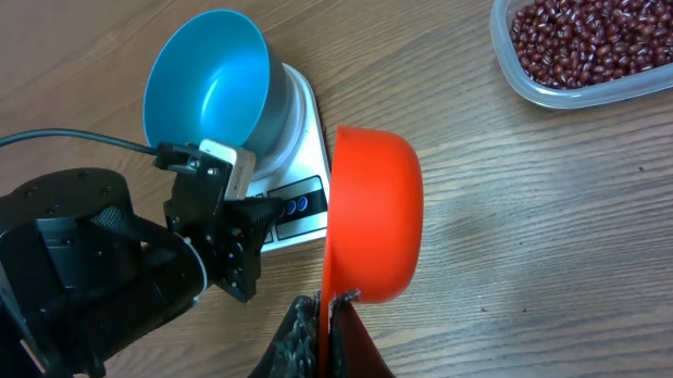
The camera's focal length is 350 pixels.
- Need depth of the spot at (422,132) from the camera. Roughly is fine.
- ~347 mm
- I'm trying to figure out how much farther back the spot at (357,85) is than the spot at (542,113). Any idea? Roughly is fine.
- ~80 mm
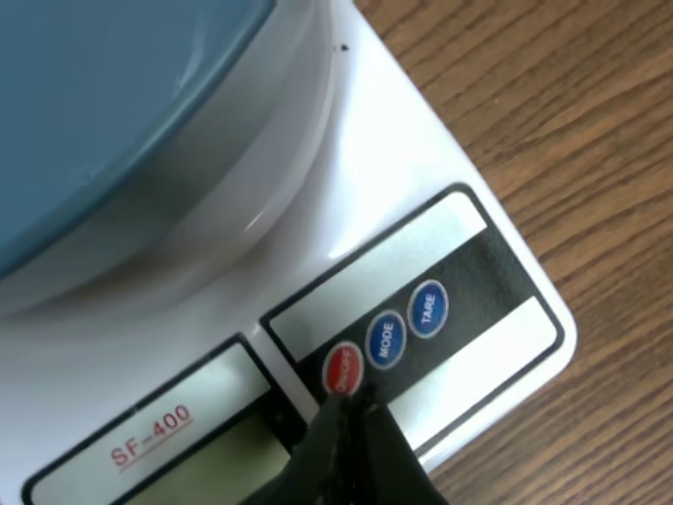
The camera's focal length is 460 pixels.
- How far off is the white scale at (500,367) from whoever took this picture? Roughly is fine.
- ~125 mm
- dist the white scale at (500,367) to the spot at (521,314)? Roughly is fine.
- ~16 mm
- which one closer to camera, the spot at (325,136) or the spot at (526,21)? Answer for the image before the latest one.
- the spot at (526,21)
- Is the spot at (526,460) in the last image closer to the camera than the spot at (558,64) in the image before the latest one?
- yes
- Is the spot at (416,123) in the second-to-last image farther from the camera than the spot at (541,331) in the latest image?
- yes
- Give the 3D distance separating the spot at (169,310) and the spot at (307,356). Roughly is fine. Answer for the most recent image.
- ~38 mm
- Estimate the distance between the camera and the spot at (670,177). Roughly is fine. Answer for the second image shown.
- ~146 mm
